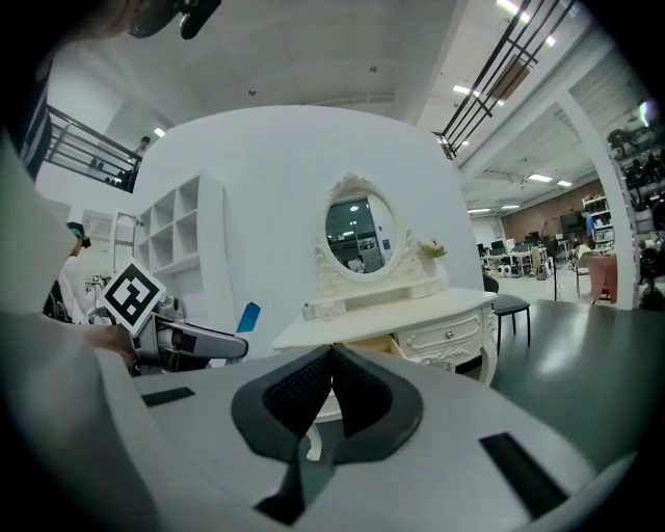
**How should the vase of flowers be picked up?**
Gently by the vase, keeping it upright

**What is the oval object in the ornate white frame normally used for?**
It is a mirror, normally used for looking at your own reflection.

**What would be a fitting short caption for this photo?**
Robot gripper facing a white vanity table

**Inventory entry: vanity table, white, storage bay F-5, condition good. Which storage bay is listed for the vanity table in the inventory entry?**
The vanity table is listed in storage bay F-5.

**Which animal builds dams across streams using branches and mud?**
The beaver builds dams from branches and mud.

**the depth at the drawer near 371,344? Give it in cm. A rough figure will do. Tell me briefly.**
58cm or so.

